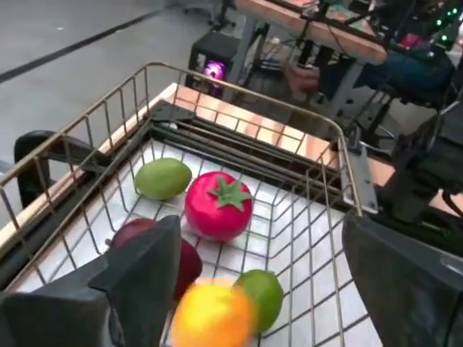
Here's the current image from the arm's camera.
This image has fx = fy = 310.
Would the red tomato at (218, 197) take up more of the picture if it were relocated to the yellow lemon's position?
A. yes
B. no
-> A. yes
If you pan a magnifier downward starting at the photo's top edge, which of the yellow lemon or the red tomato at (218, 197) does it pass over first?
A. the yellow lemon
B. the red tomato
-> B. the red tomato
